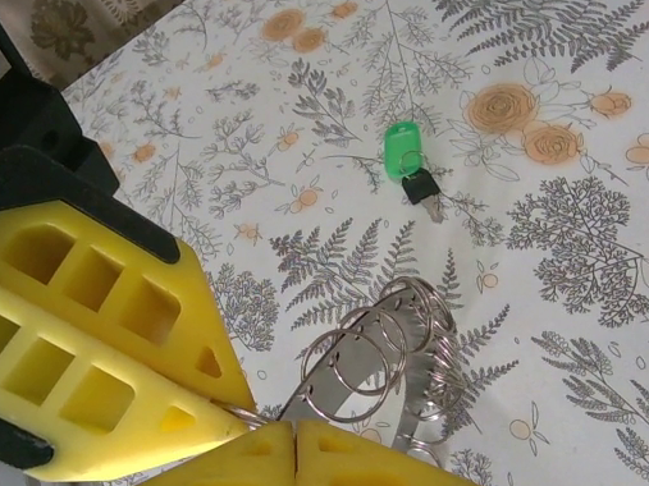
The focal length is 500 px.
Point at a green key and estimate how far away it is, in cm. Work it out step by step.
Location: (403, 141)
Endpoints: (384, 153), (420, 147)
Apparent span = sqrt((420 - 384)^2 + (153 - 147)^2) = 36 px
Actual span: about 2.2 cm
Distance = focal length * actual span / apparent span = 500 * 2.2 / 36 = 30.6 cm
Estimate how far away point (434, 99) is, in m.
0.326
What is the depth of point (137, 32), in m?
0.597
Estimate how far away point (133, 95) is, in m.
0.467
